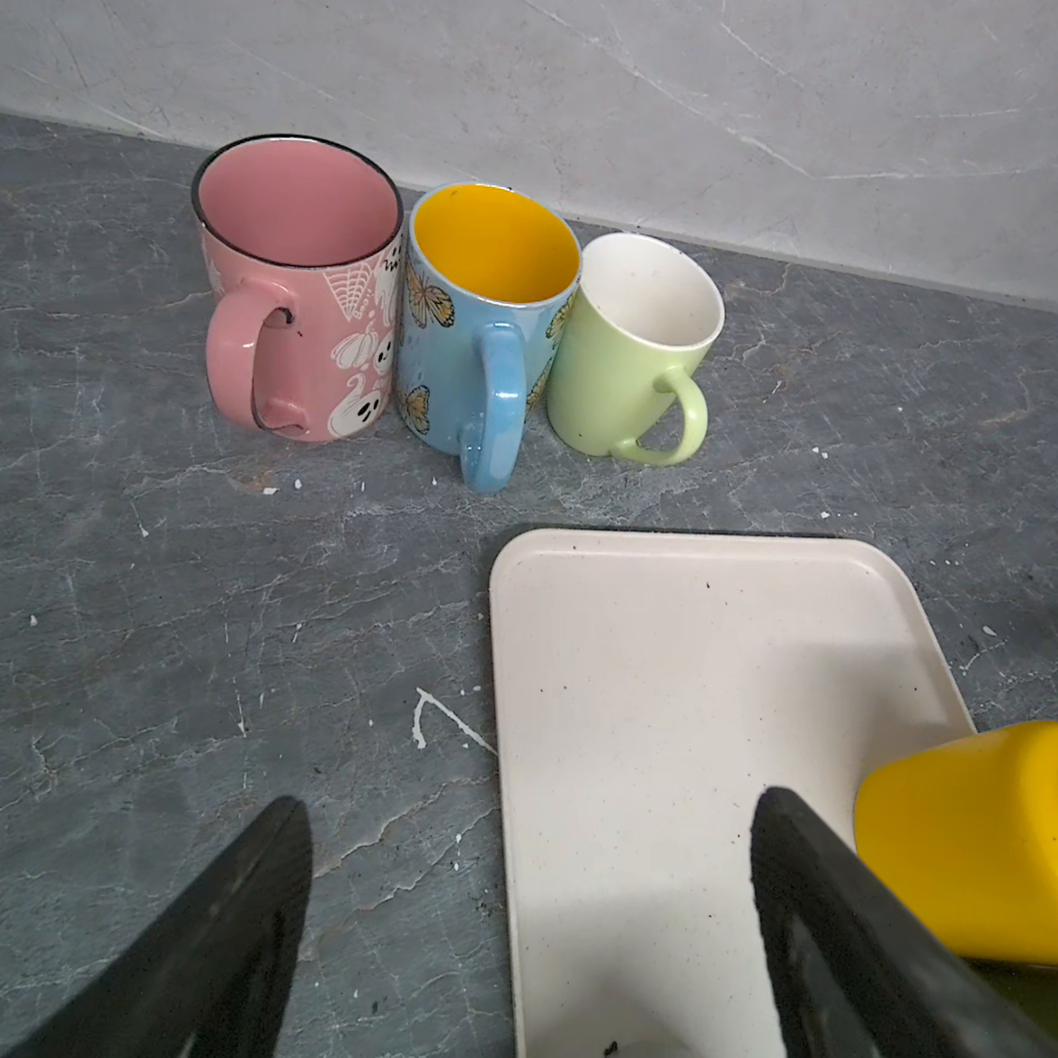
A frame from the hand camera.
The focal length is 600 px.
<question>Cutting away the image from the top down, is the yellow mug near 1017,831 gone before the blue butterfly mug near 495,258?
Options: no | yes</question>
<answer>no</answer>
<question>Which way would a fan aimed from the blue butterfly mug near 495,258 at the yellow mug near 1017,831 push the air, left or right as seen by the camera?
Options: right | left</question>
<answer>right</answer>
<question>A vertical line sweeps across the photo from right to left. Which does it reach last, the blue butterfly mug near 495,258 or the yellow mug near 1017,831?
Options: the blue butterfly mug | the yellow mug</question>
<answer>the blue butterfly mug</answer>
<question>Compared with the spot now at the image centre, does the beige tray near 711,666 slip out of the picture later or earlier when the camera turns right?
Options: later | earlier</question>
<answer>later</answer>
